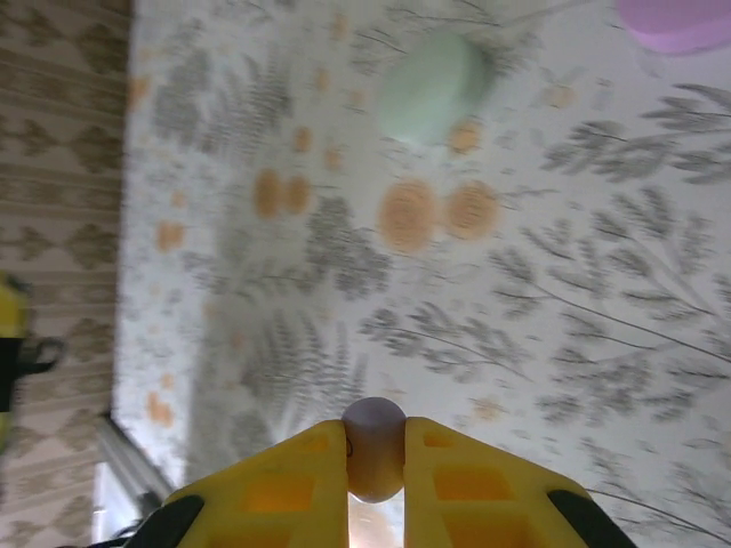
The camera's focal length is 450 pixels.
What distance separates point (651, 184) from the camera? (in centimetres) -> approximately 16.8 cm
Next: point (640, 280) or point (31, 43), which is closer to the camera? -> point (640, 280)
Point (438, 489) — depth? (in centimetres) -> approximately 7.0 cm
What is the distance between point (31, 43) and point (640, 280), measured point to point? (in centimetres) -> approximately 74.7 cm
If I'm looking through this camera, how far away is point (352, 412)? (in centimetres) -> approximately 9.1 cm
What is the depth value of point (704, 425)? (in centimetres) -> approximately 15.6 cm
